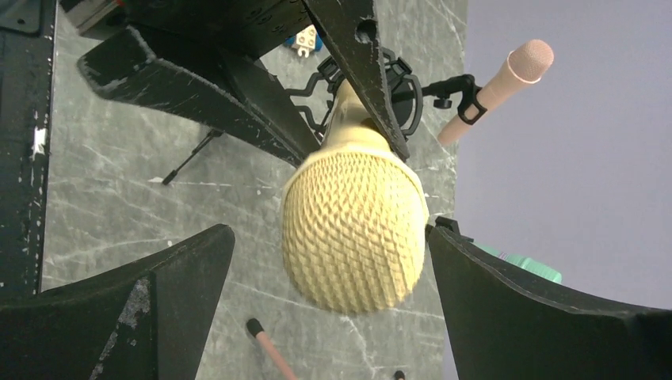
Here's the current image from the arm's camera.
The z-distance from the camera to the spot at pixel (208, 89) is 10.9 cm.
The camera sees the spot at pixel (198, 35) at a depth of 11.6 cm.
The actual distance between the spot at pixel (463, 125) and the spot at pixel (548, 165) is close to 19.8 cm.
